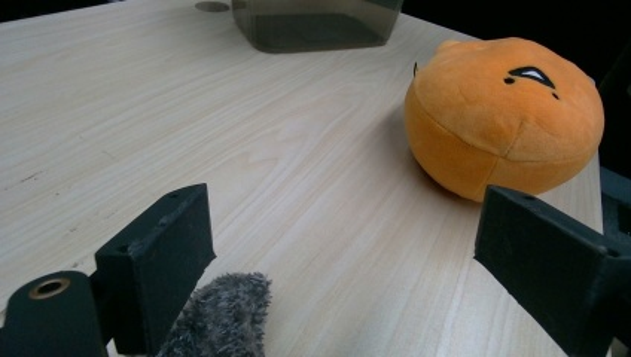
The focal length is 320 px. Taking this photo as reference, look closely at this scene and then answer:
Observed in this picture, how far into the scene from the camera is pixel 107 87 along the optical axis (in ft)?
0.963

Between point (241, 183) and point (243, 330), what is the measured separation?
0.123m

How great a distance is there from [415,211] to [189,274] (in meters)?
0.182

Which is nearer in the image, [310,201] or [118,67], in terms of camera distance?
[310,201]

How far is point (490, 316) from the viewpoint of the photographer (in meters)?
0.182

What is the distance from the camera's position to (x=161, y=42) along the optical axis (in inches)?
14.59

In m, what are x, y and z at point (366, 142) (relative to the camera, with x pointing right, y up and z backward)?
(0.045, 0.032, -0.284)

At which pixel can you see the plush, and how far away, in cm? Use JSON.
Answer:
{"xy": [502, 115], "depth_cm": 18.2}

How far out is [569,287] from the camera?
6.9 centimetres

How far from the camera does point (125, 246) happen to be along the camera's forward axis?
0.064 metres

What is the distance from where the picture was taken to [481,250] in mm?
95

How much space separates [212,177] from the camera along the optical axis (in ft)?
0.755

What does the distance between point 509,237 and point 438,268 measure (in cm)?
12.5

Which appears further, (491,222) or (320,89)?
(320,89)

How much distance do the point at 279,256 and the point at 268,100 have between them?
6.78 inches

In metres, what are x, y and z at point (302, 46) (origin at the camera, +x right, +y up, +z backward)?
(-0.015, 0.160, -0.392)

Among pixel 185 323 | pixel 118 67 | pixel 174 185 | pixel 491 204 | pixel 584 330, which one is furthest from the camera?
pixel 118 67

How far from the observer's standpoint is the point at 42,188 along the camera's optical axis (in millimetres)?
205
